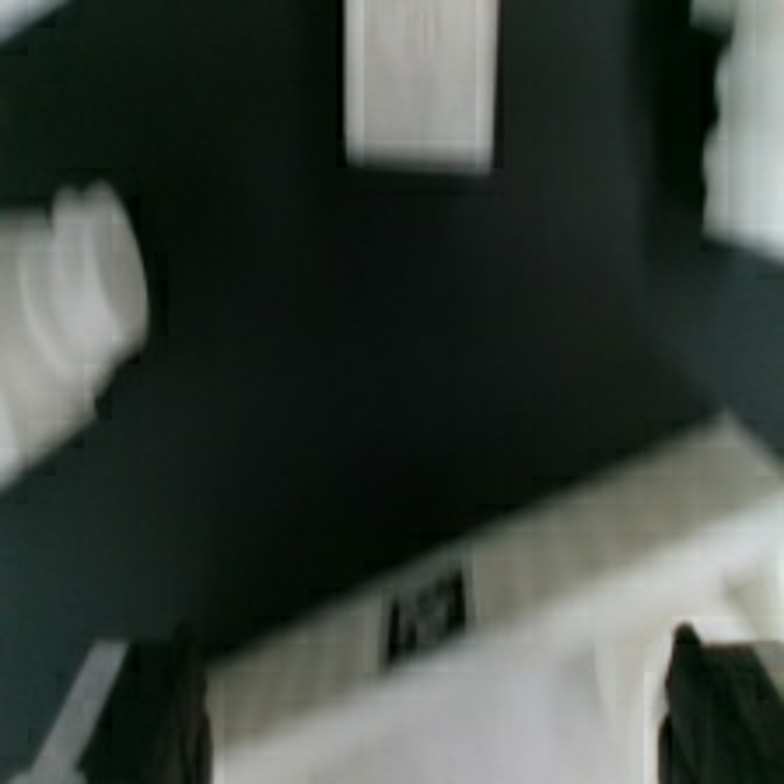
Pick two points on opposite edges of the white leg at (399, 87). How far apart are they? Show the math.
Actual span ≈ 3.0 cm
Edges: (344, 87), (495, 87)
Span in pixels = 495 - 344 = 151 px
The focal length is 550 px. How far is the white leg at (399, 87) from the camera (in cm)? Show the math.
Distance = focal length * actual span / span in pixels = 550 * 3.0 / 151 = 10.9 cm
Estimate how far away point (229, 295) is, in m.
0.148
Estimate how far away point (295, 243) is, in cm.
14.5
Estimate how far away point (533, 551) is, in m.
0.144
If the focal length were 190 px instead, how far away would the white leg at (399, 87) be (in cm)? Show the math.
Distance = focal length * actual span / span in pixels = 190 * 3.0 / 151 = 3.8 cm
